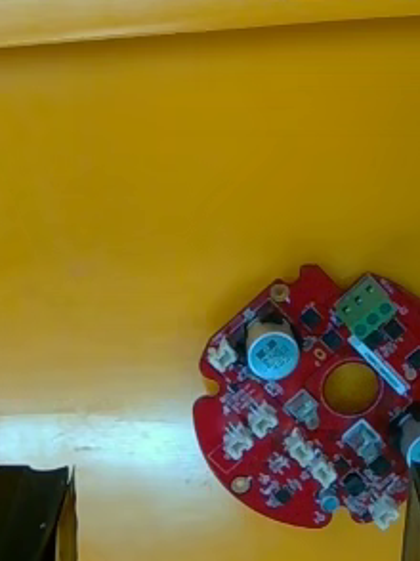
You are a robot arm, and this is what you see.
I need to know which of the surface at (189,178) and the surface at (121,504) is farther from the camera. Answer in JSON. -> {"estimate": "surface at (121,504)"}
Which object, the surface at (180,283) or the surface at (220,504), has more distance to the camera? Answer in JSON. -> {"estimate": "surface at (220,504)"}
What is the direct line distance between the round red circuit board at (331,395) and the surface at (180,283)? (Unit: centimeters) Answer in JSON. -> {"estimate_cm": 6.3}
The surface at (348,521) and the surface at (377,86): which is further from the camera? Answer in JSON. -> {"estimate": "surface at (348,521)"}
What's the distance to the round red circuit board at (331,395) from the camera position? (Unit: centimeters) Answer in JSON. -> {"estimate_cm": 26.2}
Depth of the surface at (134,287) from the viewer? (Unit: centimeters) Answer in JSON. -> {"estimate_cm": 25.7}
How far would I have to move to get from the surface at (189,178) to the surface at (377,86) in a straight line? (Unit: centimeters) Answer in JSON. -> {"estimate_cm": 6.5}
